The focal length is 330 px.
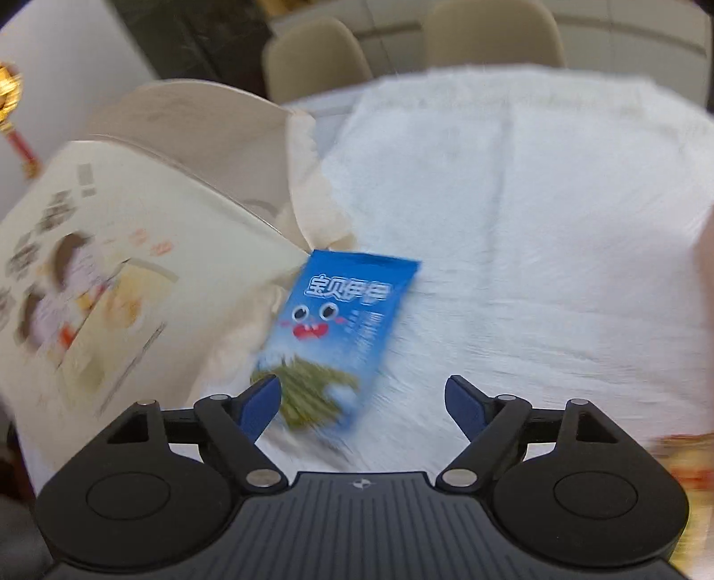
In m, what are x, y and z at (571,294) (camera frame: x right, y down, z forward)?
(0.140, -0.006, 0.191)

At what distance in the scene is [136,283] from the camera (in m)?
0.23

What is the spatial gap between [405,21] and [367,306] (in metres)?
1.15

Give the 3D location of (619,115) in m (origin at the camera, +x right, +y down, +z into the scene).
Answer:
(0.313, -0.227, 0.263)

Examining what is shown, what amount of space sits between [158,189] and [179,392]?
0.17 metres

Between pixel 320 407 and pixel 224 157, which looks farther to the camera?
pixel 224 157

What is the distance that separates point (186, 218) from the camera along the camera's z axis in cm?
23.7

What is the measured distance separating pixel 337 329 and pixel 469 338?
8.7 cm

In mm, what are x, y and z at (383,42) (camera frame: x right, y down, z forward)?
(76, -937, 927)

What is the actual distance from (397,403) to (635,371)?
0.503 feet

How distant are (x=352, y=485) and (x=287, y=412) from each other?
0.16m

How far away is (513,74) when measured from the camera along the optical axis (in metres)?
0.37

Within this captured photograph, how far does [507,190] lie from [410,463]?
0.23 metres

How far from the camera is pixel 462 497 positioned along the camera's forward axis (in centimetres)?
5.1

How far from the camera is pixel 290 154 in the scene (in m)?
0.38

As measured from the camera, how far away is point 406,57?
95.2cm

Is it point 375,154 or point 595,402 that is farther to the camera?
point 375,154

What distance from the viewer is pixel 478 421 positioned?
99 mm

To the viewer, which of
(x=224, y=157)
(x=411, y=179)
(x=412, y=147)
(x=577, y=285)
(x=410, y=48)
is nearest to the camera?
(x=577, y=285)

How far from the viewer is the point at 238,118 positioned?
0.46m

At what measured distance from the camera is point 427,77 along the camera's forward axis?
0.44 metres

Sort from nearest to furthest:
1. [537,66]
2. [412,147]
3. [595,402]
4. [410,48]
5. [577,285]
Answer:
[595,402], [577,285], [412,147], [537,66], [410,48]

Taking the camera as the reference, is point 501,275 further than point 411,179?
No
